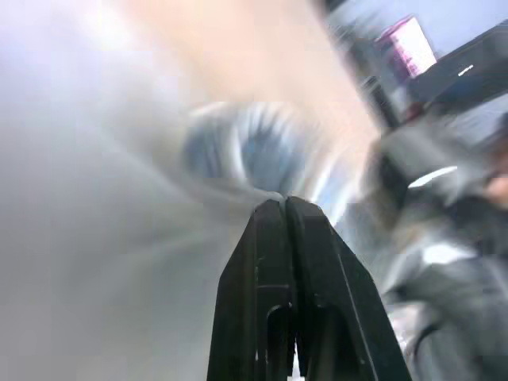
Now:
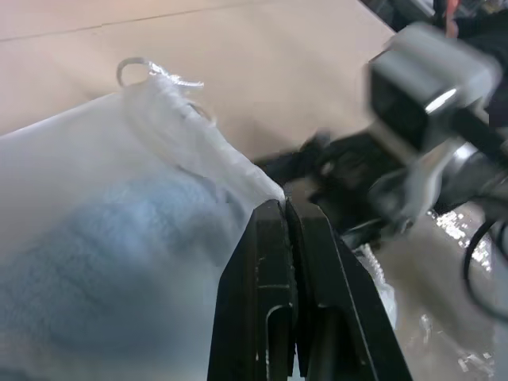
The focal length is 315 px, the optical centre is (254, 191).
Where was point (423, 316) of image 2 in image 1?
out of view
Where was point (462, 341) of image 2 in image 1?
out of view
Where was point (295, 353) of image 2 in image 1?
on the gripper
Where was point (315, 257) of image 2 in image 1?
on the gripper
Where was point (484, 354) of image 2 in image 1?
out of view
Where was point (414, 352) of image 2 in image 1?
out of view
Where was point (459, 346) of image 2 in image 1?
out of view
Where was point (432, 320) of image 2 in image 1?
out of view
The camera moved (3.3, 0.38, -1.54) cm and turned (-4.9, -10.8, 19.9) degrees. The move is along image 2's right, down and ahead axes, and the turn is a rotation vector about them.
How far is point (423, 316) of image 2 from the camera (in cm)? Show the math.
Same point in image 1: out of view, so can't triangulate
Depth by eye ≈ 21.8 cm
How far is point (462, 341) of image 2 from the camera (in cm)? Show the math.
Same point in image 1: out of view, so can't triangulate
Depth by eye ≈ 22.0 cm
